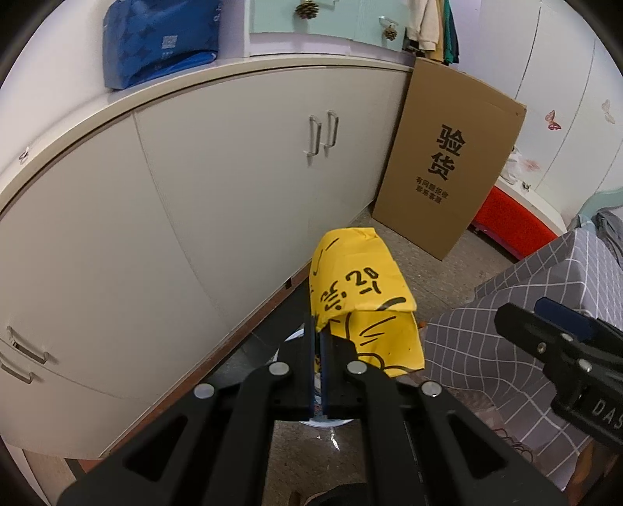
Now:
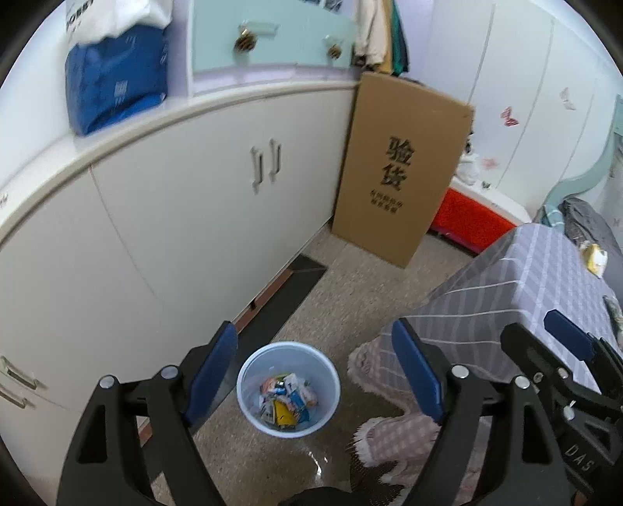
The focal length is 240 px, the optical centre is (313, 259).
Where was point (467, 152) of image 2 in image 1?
[512, 150]
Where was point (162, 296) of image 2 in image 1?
[199, 267]
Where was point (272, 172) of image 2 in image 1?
[327, 145]
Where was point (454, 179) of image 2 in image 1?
[499, 176]
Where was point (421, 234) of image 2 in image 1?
[463, 228]
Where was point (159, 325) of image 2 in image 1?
[191, 298]
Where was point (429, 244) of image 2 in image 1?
[467, 239]
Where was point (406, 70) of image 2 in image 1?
[456, 61]
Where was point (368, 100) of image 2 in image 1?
[422, 85]
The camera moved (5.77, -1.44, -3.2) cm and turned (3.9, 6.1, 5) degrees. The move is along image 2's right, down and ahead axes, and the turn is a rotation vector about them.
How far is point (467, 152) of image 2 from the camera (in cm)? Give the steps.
Match in image 1: (512, 150)
Lens distortion: too large to triangulate
Depth ~ 104.5 cm
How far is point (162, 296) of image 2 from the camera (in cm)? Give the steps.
Match in image 1: (199, 267)
Lens distortion: too large to triangulate
Depth ~ 44.6 cm
